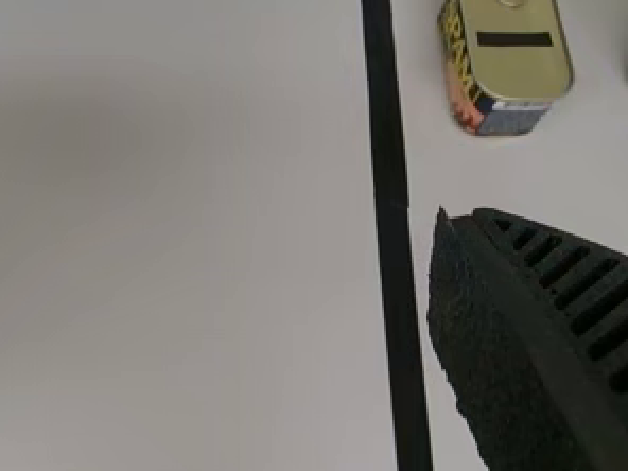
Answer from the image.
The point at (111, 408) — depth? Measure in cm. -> 41.9cm
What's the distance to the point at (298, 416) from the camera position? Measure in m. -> 0.431m
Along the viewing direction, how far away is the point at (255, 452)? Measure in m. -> 0.422m
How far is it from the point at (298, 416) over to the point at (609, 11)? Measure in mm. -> 329mm
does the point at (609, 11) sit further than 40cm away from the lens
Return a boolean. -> true
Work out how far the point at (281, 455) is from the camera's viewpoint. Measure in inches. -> 16.7in
